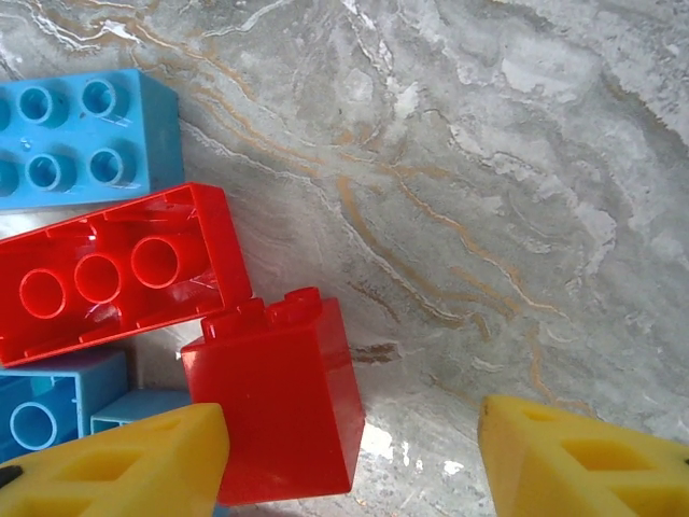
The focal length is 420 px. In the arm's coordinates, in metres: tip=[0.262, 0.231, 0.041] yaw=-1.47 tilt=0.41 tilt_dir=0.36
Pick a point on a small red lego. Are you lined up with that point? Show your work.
Small red lego: at (275, 401)
Going straight down, the gripper lands at: (351, 416)
Offset right in the image ~ -0.017 m
Offset up in the image ~ 0.006 m
Image right, in the arm's axes = (cos(yaw), sin(yaw)) = (cos(-1.47), sin(-1.47)) = (0.101, -0.995)
Image up, in the arm's axes = (-sin(yaw), cos(yaw)) = (0.995, 0.101)
Move = offset right * image right + offset up * image up = -0.017 * (0.101, -0.995) + 0.006 * (0.995, 0.101) = (0.004, 0.018) m
New position = tip + move = (0.262, 0.231) + (0.004, 0.018) = (0.266, 0.249) m
Distance to move = sqrt(0.004**2 + 0.018**2) = 0.018 m
Lined up (within 0.02 m)? 0.018 < 0.02, so yes
